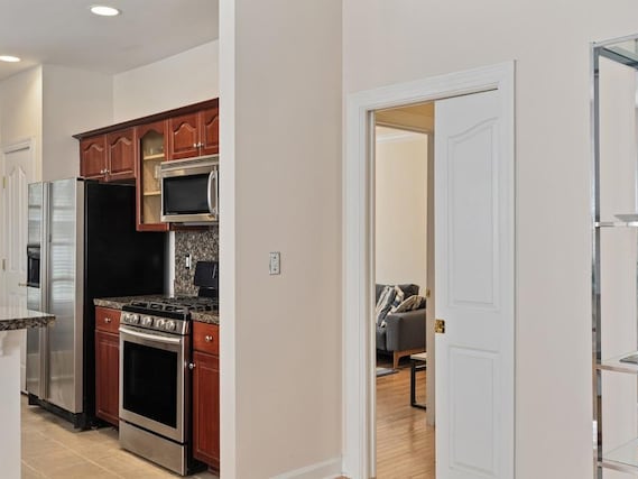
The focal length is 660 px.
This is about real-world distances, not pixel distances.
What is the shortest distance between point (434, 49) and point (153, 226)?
8.25 ft

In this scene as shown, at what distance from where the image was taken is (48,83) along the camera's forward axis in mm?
5706

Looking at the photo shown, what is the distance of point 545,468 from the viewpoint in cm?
285

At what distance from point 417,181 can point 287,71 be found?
482 centimetres

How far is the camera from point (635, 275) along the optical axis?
8.43 feet

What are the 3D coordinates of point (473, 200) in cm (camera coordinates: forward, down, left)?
(327, -20, -77)

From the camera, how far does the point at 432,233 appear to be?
16.3ft

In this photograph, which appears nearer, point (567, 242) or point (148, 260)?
point (567, 242)

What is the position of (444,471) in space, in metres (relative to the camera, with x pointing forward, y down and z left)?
(3.41, 1.21, -0.65)

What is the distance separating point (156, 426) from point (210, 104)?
2.06 meters

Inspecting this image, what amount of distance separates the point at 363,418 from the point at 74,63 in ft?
12.9

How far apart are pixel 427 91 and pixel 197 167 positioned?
167 cm

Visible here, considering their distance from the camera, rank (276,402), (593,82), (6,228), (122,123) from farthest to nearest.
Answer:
(6,228), (122,123), (276,402), (593,82)

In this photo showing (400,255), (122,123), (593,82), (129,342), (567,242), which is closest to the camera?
(593,82)

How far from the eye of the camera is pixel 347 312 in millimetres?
3778

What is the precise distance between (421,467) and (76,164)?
3931 mm

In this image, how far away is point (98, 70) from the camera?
5844 millimetres

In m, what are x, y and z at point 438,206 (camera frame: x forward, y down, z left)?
(3.45, -0.17, -0.63)

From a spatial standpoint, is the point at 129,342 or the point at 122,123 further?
the point at 122,123

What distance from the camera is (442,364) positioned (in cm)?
340

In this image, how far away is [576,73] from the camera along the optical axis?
9.05ft

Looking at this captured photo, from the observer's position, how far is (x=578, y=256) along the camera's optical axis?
2.76 m

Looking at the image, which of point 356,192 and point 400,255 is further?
point 400,255
